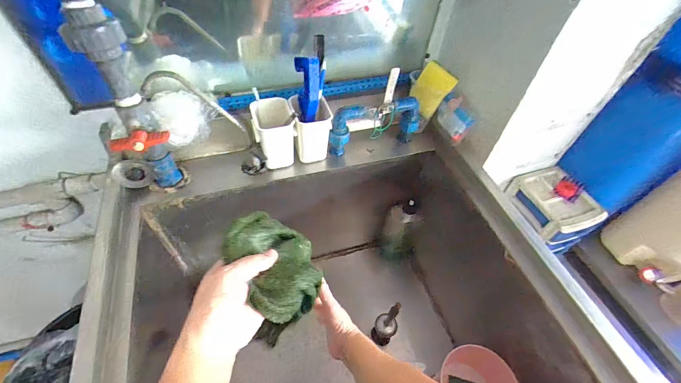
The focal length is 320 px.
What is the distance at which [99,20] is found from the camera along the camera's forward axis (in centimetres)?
43.8

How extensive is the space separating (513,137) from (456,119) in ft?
0.552

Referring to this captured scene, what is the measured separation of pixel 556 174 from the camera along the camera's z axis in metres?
0.788

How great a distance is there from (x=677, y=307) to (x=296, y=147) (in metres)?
0.956

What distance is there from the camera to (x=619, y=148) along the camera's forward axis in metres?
0.783

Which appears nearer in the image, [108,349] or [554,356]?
[108,349]

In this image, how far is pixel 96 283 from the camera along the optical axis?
460 millimetres

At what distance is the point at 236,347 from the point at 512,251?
0.483 m

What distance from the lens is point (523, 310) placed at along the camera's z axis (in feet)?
1.890

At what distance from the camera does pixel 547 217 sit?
2.384 feet

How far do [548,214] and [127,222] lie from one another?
2.840ft

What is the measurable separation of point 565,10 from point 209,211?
2.364ft

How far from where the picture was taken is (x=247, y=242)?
0.351 meters

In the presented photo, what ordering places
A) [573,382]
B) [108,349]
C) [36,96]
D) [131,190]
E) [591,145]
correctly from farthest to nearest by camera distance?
[591,145] → [36,96] → [131,190] → [573,382] → [108,349]

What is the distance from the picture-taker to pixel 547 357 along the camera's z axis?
1.796 ft

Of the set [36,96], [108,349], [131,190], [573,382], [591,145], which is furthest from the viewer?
[591,145]

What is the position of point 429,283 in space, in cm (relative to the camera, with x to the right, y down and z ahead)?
(25.7, 26.5, 92.3)

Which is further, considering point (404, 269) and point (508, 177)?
point (404, 269)

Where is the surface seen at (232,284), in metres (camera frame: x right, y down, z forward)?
(-0.103, 0.089, 0.307)

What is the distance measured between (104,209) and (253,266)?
38.2 cm

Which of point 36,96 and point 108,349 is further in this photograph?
point 36,96

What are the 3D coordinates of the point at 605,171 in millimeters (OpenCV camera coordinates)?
(695, -53, 842)

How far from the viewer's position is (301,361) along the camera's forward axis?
0.799 meters
